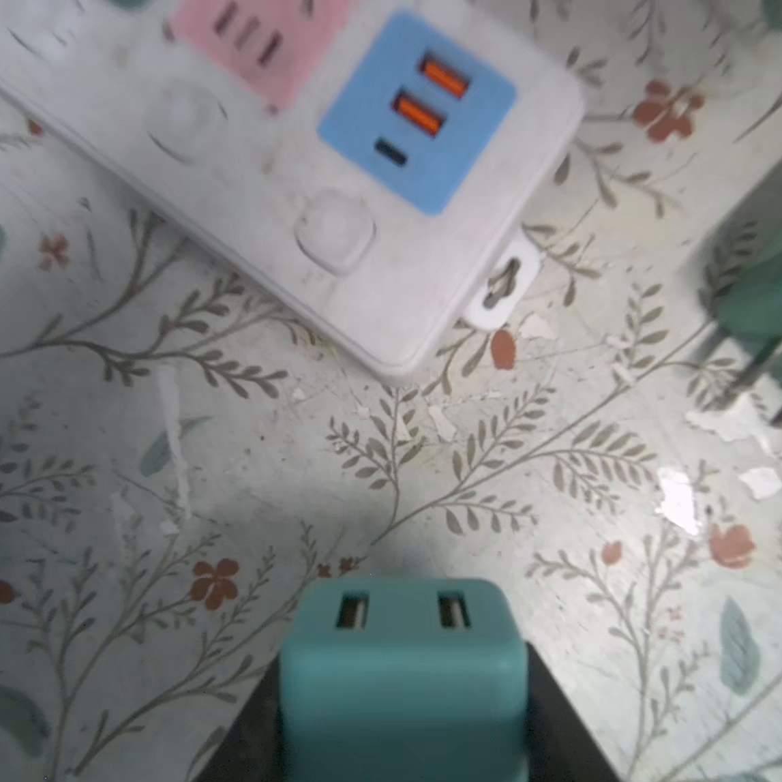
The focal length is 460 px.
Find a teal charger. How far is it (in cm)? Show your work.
Position in the image: (405, 671)
Edges: (279, 698), (528, 698)
Apparent size = 528 - 279 = 249 px
True size ~ 3.9 cm
Depth = focal length * true size / apparent size = 460 * 3.9 / 249 = 7.2 cm
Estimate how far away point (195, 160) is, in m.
0.104
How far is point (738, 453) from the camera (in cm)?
12.7
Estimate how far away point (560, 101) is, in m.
0.102
